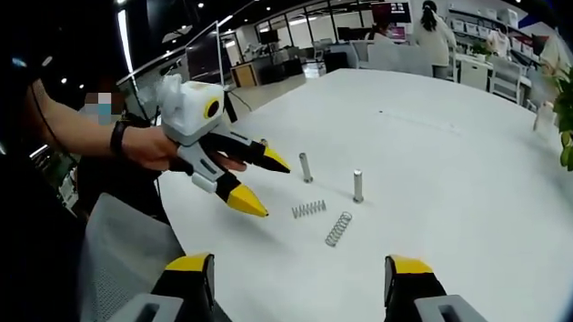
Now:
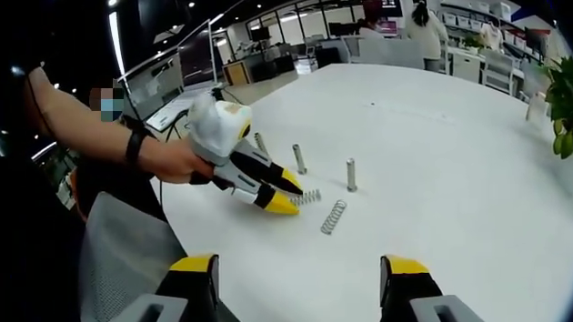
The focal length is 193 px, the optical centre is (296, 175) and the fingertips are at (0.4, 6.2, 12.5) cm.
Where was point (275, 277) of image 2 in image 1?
[275, 287]
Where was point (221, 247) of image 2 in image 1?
[221, 253]
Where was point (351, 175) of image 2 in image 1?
[358, 186]
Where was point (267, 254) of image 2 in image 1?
[269, 263]
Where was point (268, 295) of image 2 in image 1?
[267, 302]
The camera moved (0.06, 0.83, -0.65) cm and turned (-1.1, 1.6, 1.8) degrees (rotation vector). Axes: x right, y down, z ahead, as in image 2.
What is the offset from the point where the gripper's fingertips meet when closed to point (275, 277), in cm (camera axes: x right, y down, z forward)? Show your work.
Same point in image 1: (275, 287)
Lens distortion: too large to triangulate
Estimated depth ~ 22.1 cm
Right of the camera ~ -2.7 cm
Down from the camera ~ 13.2 cm
From the fingertips = (right, down, depth) - fingertips = (-2.7, 13.2, 22.1) - (0.4, 6.2, 12.5) = (-3.1, 7.0, 9.6) cm
Is that point where the fingertips would close? no
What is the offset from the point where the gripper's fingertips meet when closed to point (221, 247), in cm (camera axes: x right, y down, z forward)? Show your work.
Same point in image 1: (221, 253)
Lens distortion: too large to triangulate
Estimated depth ~ 27.2 cm
Right of the camera ~ -11.7 cm
Down from the camera ~ 11.5 cm
From the fingertips = (right, down, depth) - fingertips = (-11.7, 11.5, 27.2) - (0.4, 6.2, 12.5) = (-12.1, 5.3, 14.7) cm
Is that point where the fingertips would close? no
